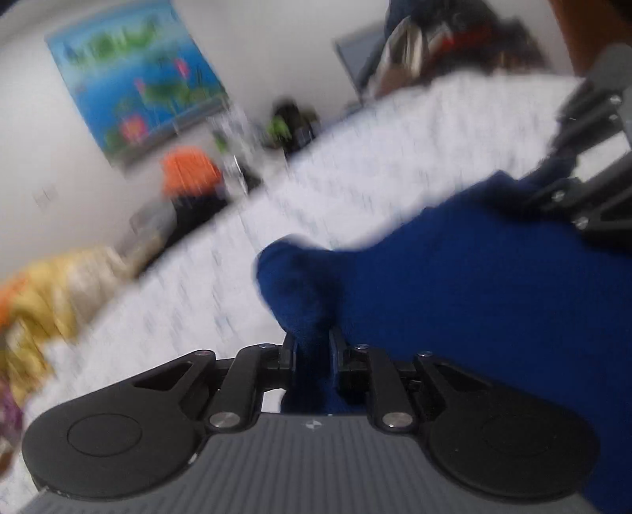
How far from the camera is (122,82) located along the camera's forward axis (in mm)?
1593

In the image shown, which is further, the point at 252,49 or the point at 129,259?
the point at 252,49

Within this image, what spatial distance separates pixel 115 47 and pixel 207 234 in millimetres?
2345

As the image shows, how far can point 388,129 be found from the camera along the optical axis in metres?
0.521

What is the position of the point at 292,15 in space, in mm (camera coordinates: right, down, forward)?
(-159, -2041, 1777)

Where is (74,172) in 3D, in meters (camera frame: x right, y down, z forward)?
(-1.689, -0.648, 1.523)

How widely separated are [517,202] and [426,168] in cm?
17.6

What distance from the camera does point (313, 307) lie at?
16.3 cm

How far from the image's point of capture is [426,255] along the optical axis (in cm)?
18.5

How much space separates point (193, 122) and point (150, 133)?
0.372 meters

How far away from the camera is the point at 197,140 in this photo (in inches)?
82.57

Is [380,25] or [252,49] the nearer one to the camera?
[380,25]

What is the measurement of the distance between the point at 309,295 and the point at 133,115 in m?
2.348

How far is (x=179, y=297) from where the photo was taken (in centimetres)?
37.2

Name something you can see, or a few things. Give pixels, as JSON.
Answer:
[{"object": "blue garment", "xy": [474, 285]}]

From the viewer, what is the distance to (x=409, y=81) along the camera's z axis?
51.12 inches

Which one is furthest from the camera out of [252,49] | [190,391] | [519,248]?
[252,49]

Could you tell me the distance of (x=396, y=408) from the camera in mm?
64
